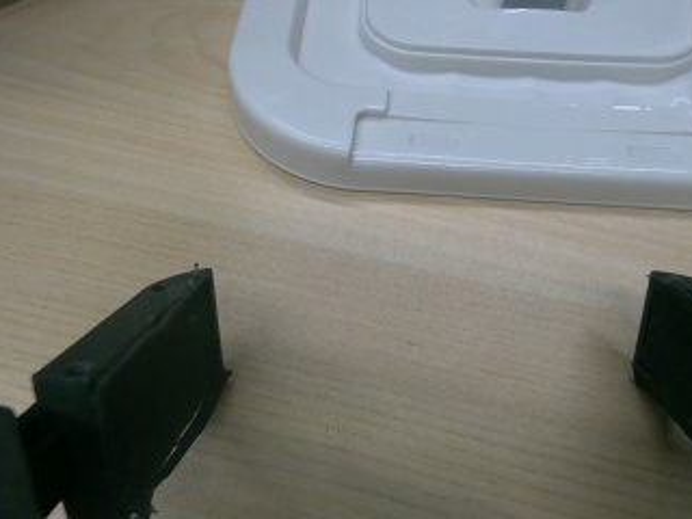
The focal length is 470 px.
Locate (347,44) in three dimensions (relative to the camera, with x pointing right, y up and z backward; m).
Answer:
(0.001, 0.063, -0.137)

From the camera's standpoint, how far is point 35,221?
0.406ft

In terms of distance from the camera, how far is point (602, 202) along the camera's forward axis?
4.38 inches

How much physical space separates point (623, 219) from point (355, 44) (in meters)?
0.088

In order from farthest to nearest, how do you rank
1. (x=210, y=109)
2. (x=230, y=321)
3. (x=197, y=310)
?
(x=210, y=109) → (x=230, y=321) → (x=197, y=310)

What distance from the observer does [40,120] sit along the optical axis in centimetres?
14.1

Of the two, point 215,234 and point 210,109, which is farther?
point 210,109

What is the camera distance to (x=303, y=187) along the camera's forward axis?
0.402ft

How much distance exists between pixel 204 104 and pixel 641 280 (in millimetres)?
125

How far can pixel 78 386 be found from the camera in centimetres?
5.5

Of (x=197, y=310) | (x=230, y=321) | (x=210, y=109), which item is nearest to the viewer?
(x=197, y=310)

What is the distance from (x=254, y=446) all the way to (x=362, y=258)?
4.6 centimetres

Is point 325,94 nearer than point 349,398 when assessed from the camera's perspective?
No

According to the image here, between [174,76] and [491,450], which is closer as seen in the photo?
[491,450]

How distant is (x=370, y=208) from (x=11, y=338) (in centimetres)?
8.6

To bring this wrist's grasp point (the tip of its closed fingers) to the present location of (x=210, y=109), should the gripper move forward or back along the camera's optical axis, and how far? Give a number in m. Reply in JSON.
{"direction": "forward", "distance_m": 0.027}

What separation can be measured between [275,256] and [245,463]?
0.150 ft

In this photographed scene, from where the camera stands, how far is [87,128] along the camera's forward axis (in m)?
0.138

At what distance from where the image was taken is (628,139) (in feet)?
0.355

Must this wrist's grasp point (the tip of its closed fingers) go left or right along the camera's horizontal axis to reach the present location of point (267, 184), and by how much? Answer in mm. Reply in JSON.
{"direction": "left", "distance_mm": 38}

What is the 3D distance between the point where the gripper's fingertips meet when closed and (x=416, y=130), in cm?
3.8

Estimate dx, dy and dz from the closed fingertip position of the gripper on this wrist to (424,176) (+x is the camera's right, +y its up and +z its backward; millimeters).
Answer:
(1, 27, -1)

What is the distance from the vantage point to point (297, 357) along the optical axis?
0.101m

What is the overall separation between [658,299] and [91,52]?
170mm

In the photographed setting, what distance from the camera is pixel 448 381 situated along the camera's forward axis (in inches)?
3.78

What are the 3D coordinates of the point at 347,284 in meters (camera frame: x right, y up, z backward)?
(0.001, -0.006, -0.109)

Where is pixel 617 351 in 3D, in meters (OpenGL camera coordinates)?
(0.058, -0.020, -0.096)
